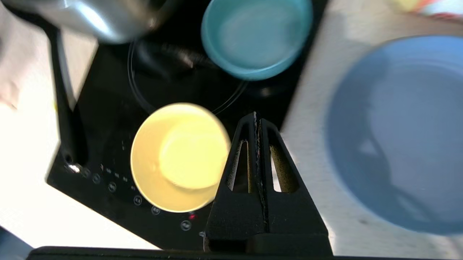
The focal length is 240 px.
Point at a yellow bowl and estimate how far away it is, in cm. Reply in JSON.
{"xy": [181, 156], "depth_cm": 30.1}
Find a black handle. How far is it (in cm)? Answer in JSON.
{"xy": [66, 111], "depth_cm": 34.0}
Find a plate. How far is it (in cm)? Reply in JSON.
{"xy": [398, 133], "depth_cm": 26.0}
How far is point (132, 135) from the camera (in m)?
0.326
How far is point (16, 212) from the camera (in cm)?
35.2
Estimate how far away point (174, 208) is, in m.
0.261
